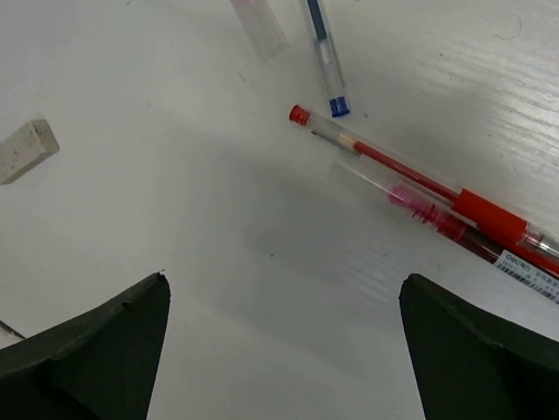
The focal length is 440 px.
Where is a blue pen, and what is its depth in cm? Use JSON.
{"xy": [318, 42], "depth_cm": 19.2}
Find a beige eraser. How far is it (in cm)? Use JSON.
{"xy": [22, 151], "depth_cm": 26.1}
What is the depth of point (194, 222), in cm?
24.1
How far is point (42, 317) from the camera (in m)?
0.303
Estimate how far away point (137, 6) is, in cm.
22.4
